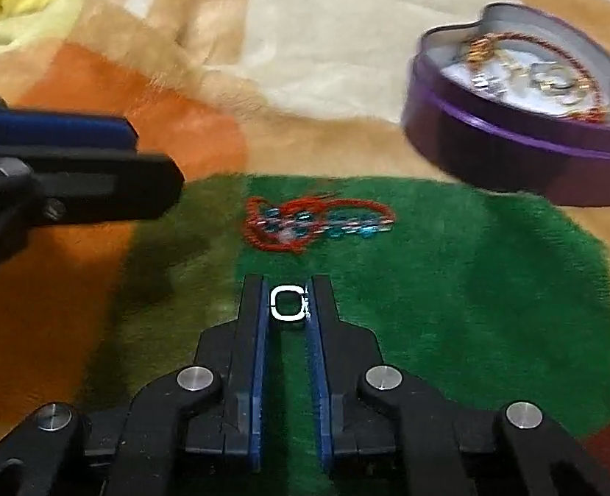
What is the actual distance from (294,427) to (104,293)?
0.203ft

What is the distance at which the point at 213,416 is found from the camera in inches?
2.97

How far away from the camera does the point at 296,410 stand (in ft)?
0.364

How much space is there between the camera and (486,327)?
0.390ft

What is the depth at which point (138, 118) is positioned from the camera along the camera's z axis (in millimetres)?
167

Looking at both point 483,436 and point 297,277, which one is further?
point 297,277

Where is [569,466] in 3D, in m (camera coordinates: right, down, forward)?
(0.043, 0.037, 0.059)

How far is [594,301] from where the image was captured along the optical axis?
0.114m

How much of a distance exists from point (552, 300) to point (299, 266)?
0.076m

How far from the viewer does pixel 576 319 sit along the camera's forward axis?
0.375ft

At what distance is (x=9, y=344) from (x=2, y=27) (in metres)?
0.223

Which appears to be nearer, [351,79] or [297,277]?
[297,277]

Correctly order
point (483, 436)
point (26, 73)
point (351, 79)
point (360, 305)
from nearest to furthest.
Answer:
point (483, 436), point (360, 305), point (26, 73), point (351, 79)

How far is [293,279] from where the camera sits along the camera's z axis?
0.433 feet

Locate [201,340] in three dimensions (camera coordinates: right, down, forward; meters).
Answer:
(-0.022, 0.020, 0.094)

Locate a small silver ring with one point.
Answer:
(287, 302)

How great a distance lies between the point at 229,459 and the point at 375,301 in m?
0.070

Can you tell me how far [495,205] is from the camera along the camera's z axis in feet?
0.464
